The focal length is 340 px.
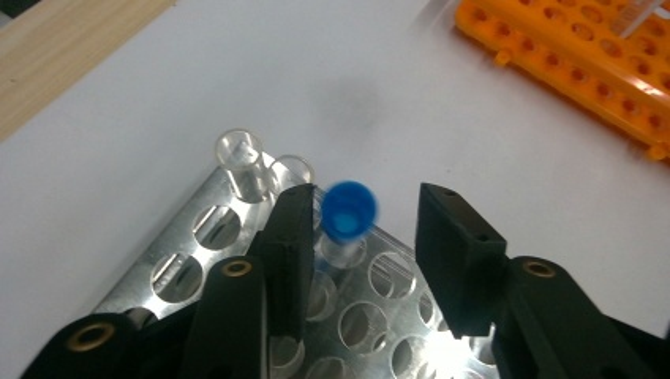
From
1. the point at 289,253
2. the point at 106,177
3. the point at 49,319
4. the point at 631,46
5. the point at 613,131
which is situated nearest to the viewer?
the point at 289,253

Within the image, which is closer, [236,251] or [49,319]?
[236,251]

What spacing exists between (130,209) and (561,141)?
1.024 ft

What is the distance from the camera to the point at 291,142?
236mm

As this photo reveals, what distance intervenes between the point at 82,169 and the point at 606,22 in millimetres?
372

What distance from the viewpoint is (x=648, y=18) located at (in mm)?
255

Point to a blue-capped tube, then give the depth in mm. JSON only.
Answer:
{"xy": [348, 213], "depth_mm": 97}

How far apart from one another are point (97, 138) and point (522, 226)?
0.291m

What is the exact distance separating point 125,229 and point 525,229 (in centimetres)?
25.9

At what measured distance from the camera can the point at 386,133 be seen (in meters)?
0.248

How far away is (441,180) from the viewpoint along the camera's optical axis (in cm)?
24.1

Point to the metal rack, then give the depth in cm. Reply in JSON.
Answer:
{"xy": [196, 261], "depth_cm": 13.2}

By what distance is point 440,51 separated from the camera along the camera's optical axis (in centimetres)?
28.1

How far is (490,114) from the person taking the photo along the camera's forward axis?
0.266 m

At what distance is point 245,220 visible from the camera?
14.0cm

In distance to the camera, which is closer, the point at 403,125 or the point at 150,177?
the point at 150,177

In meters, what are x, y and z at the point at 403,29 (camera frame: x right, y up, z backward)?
(0.059, 0.133, -0.284)

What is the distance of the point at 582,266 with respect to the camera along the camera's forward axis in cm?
23.2

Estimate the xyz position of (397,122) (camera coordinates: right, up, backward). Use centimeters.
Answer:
(4.7, 4.9, -25.3)
